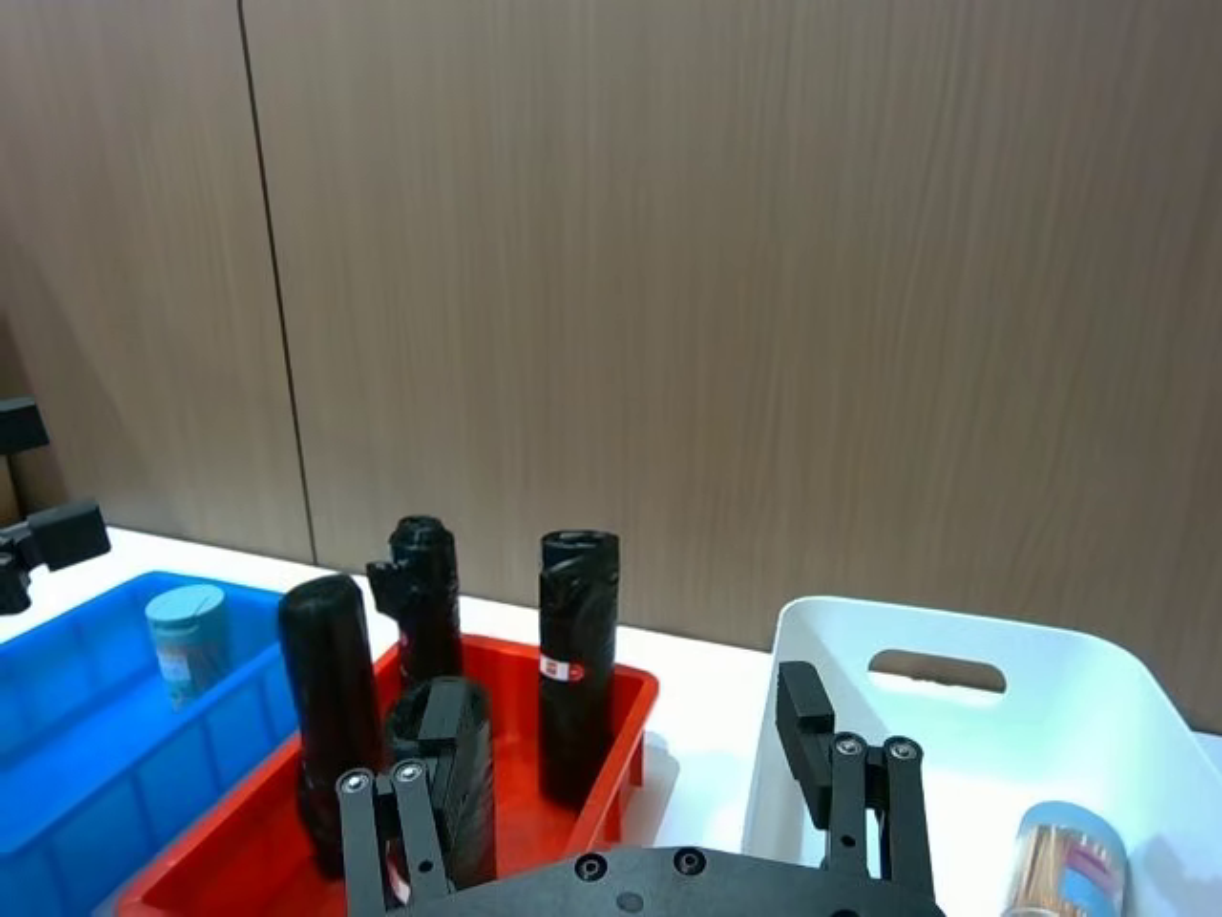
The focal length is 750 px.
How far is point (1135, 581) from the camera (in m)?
0.50
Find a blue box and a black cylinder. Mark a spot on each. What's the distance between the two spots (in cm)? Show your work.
Blue box: at (117, 788), depth ≈ 38.1 cm
Black cylinder: at (579, 574), depth ≈ 41.2 cm
Offset across the image ≈ 25.8 cm
Depth offset = 41.2 - 38.1 = 3.1 cm
Straight-line distance = √(offset across the image² + depth offset²) = √(25.8² + 3.1²) = 26.0 cm
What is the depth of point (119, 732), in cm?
50.8
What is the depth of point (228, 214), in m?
0.65
